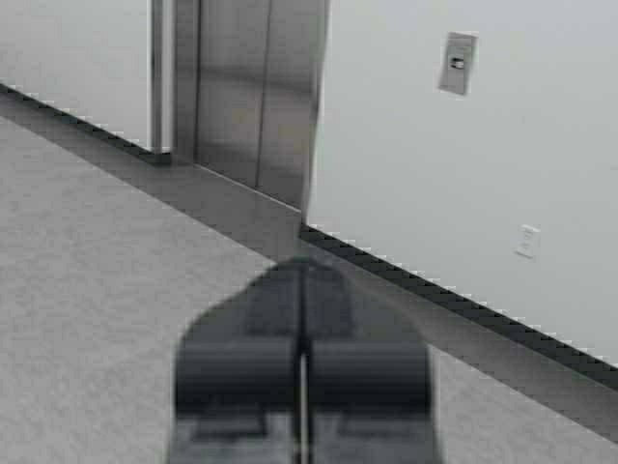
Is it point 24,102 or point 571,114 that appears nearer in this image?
point 571,114

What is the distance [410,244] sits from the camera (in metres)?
2.430

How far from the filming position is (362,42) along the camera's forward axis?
2348 mm

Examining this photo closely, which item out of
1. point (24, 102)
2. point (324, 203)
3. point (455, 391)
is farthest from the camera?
point (24, 102)

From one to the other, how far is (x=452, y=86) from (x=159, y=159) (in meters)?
1.745

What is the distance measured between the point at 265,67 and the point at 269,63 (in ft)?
0.130

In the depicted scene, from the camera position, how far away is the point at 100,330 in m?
1.965

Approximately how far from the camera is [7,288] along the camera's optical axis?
2109 mm

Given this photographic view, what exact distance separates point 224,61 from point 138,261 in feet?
4.024

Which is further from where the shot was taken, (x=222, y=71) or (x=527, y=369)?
(x=222, y=71)

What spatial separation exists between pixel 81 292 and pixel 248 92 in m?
1.378

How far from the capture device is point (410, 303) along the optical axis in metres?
2.395

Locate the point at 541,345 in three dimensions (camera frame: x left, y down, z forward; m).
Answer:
(-0.780, 0.331, 2.177)

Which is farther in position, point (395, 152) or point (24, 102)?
point (24, 102)

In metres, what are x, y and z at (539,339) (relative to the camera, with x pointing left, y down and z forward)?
(-0.772, 0.311, 2.173)

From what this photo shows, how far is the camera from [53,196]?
2.835 meters

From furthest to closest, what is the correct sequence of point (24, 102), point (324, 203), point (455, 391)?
point (24, 102), point (324, 203), point (455, 391)

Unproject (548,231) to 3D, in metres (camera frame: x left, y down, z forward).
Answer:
(-0.766, -0.054, 2.069)

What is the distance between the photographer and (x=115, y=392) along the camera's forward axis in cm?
171.2

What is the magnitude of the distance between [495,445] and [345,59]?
1.471m

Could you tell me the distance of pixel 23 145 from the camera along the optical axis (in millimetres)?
3387

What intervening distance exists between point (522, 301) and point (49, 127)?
112.36 inches

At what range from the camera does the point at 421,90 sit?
2.241 m
